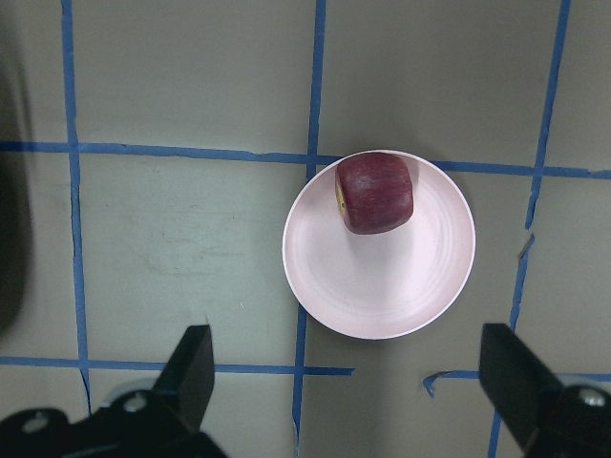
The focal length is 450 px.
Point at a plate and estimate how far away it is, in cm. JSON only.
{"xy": [380, 285], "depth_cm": 48.7}
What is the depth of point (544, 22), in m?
0.442
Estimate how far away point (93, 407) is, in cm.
50.8
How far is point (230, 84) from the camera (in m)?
0.442
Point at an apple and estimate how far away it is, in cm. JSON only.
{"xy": [374, 196], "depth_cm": 38.9}
